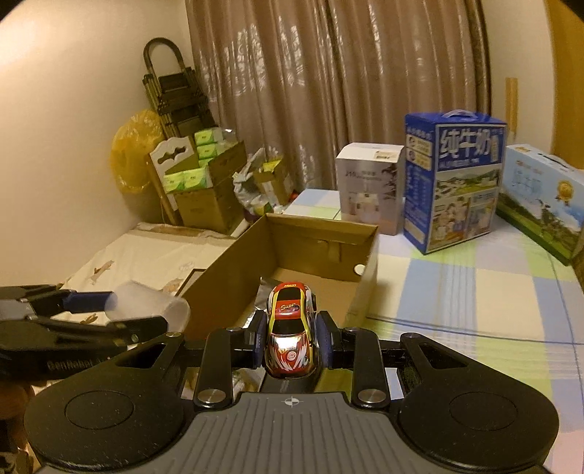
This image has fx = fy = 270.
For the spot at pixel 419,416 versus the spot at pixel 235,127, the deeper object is the spot at pixel 235,127.
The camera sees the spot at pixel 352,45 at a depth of 1.156 m.
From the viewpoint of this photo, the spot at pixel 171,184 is 1.186 m away.
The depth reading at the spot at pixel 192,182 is 1.156 m.
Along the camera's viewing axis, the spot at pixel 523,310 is 0.355 m out.
